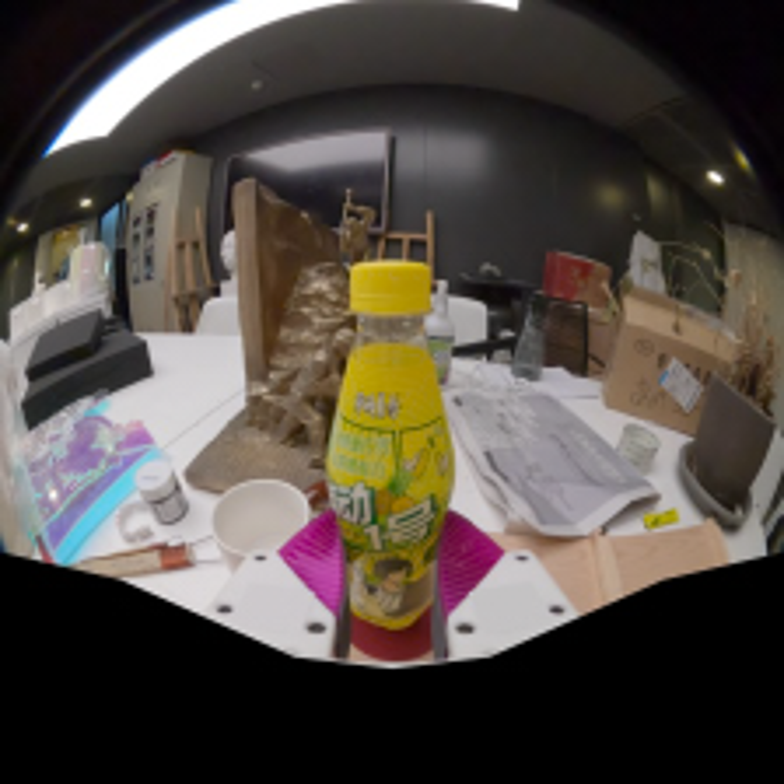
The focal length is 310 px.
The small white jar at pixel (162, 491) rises 5.9 centimetres from the table.
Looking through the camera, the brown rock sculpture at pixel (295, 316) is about 44.5 centimetres away.
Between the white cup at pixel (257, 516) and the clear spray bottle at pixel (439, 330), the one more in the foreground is the white cup.
